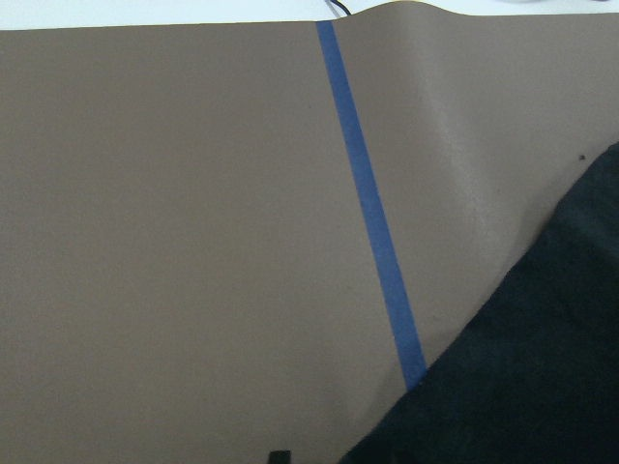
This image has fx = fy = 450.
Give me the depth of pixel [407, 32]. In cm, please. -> 27.2 centimetres
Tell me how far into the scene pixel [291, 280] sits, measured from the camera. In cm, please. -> 19.2 centimetres
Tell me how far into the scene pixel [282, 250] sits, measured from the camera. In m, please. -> 0.199 metres
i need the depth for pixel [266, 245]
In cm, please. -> 19.9 centimetres
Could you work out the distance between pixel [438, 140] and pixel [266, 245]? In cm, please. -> 10.8 centimetres
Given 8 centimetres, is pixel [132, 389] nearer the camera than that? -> No
